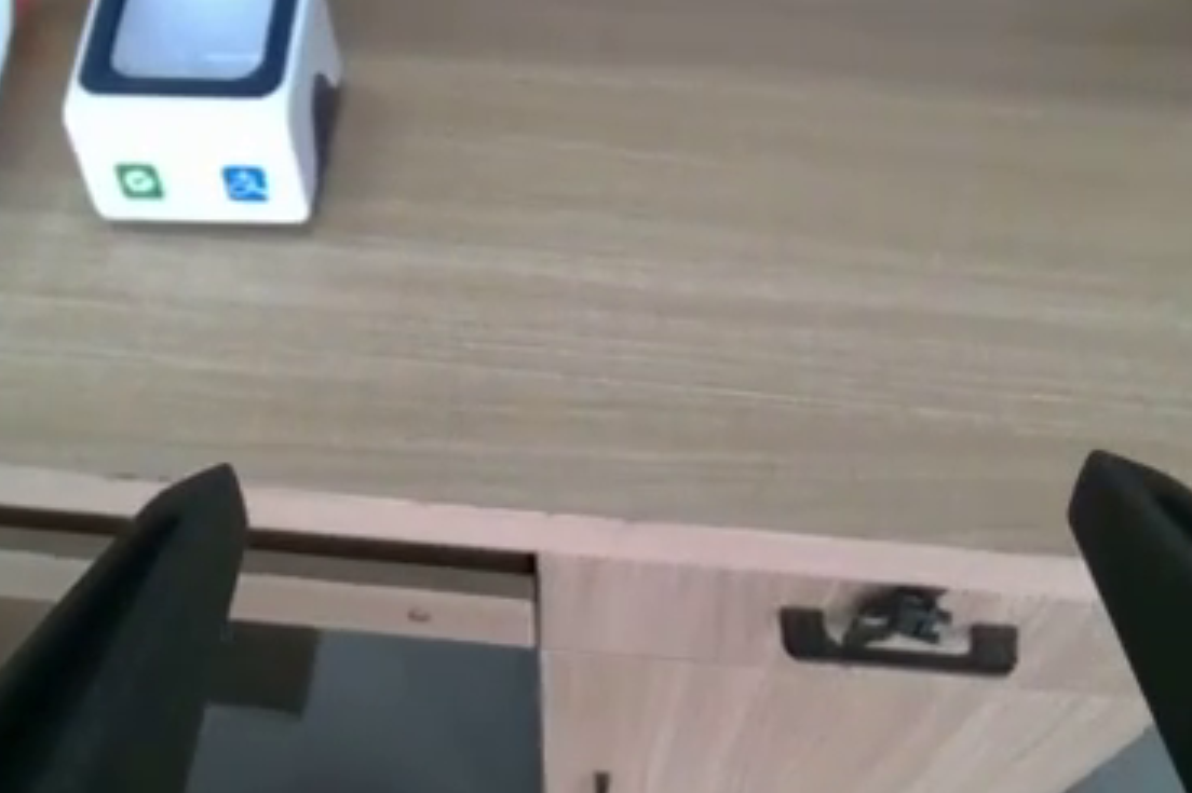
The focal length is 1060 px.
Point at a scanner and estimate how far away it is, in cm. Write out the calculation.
Pixel: (202, 89)
Edge pixels: (66, 98), (335, 98)
Apparent span = 335 - 66 = 269 px
Real span ≈ 11.2 cm
Distance from the camera = focal length · real span / apparent span = 1060 · 11.2 / 269 = 44.1 cm
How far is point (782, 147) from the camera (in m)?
0.502
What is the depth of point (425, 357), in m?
0.426
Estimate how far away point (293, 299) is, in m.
0.441
